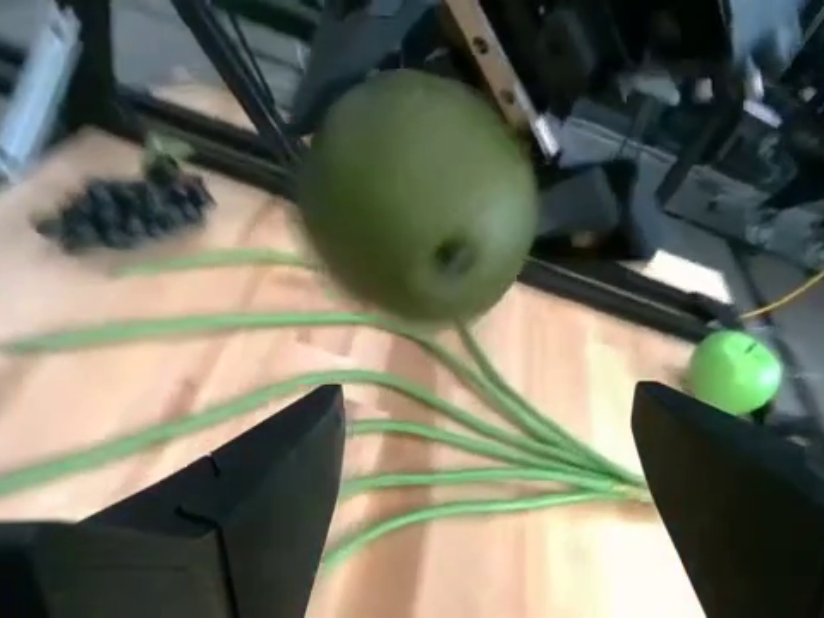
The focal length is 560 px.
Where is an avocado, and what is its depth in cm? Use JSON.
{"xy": [421, 198], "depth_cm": 12.6}
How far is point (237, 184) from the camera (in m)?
0.560
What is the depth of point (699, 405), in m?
0.092
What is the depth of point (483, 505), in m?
0.388
